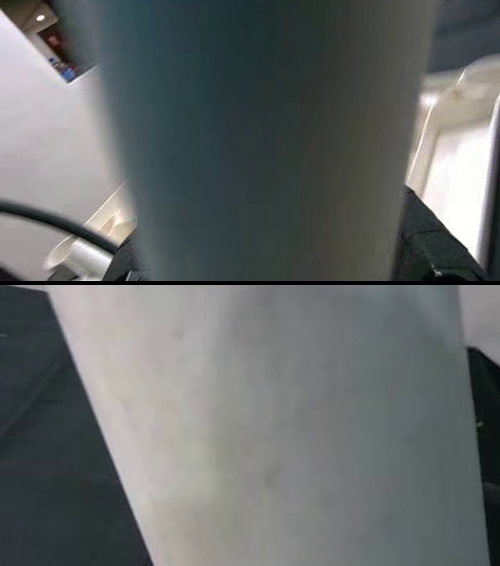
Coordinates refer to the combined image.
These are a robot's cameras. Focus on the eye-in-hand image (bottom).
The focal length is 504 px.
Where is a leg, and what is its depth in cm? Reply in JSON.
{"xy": [291, 471], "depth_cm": 5.1}
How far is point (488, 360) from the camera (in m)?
0.415
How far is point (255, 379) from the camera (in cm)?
5.1
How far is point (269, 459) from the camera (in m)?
0.051
